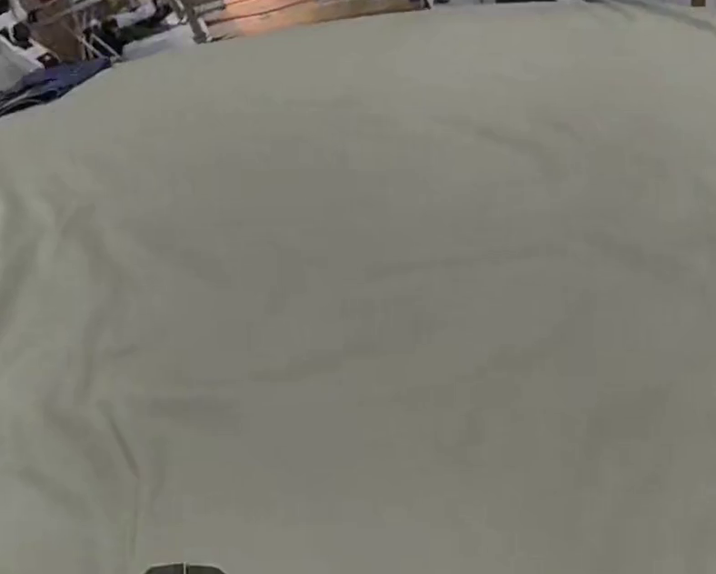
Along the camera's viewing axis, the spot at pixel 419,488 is 17.8 cm out.
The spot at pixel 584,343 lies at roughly 22.4 cm from the camera.
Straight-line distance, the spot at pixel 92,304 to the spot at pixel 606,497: 29.2 cm.
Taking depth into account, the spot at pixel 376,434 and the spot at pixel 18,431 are 17.9 cm apart.
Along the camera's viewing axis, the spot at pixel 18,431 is 21.3 cm out.
